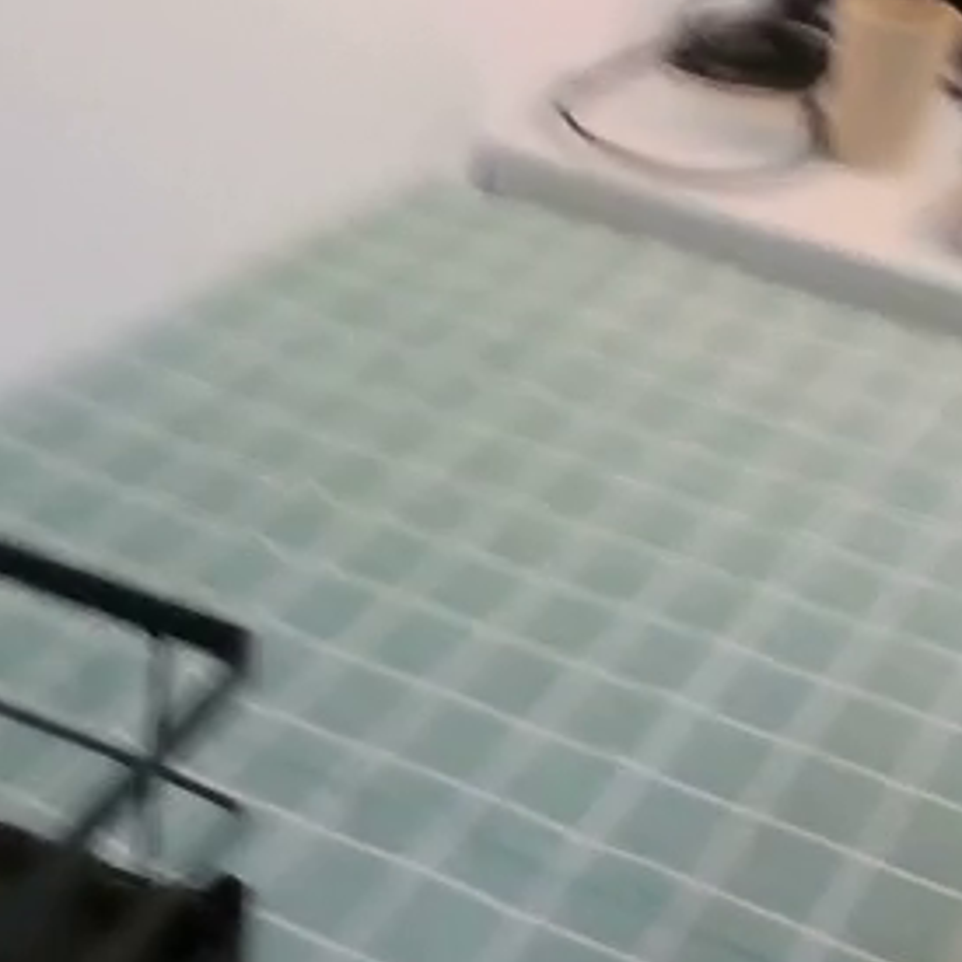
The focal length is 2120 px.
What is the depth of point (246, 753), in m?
0.738
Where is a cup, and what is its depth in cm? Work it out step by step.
Location: (897, 36)
Edges: (829, 72), (940, 86)
Span in pixels = sqrt((940 - 829)^2 + (86 - 72)^2) = 112 px
Physical span: about 7.0 cm
Distance = focal length * physical span / span in pixels = 2120 * 7.0 / 112 = 132.5 cm
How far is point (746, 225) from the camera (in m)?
1.254
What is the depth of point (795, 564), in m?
0.907
